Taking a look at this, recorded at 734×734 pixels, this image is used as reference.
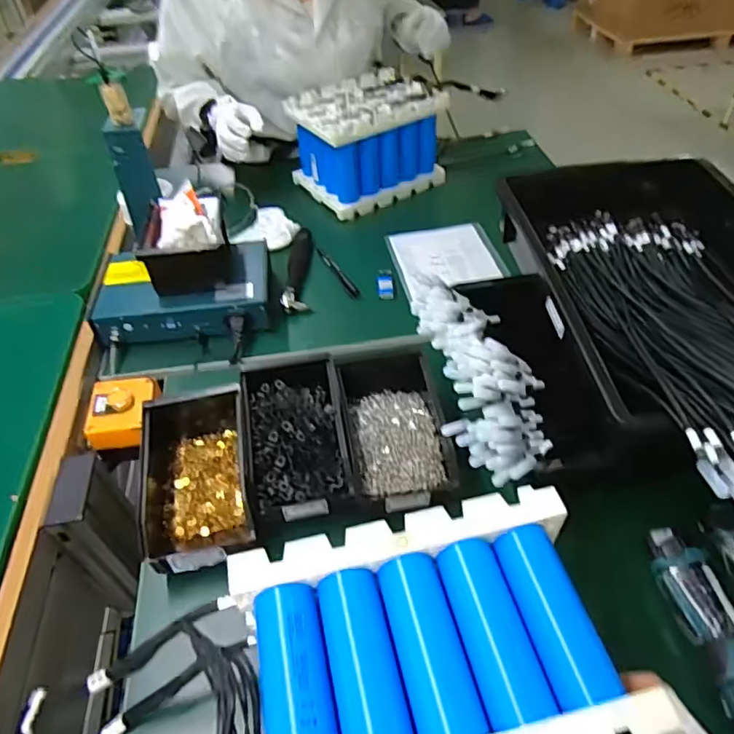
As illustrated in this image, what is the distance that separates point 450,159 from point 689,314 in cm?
68.6

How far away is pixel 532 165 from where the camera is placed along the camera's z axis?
1115 mm

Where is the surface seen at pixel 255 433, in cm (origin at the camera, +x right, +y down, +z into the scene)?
(-11.6, 6.9, 57.7)

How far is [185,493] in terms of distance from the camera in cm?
58.5

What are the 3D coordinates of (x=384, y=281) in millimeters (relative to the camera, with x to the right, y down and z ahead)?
(27, -128, 832)

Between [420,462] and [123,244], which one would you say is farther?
[123,244]

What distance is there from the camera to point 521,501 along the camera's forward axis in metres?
0.394

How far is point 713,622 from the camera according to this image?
461mm

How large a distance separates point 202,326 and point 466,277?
0.397m

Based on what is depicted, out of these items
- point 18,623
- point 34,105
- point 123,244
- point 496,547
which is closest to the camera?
point 496,547

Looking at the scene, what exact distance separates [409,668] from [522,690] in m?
0.067

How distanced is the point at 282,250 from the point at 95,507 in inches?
18.92

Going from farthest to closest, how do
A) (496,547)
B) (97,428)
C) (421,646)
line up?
(97,428) > (496,547) > (421,646)

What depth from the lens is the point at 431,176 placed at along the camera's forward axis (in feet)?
3.390

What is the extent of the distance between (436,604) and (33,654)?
1.303ft

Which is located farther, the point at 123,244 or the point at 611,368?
the point at 123,244

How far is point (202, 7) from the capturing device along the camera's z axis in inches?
35.79

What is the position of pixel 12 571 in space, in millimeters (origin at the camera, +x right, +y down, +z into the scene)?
(-323, 187, 506)

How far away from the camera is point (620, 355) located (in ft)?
1.736

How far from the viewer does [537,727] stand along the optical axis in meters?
0.305

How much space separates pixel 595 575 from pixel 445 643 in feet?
0.765

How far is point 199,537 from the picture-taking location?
0.553m

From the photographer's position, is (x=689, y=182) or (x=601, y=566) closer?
(x=601, y=566)
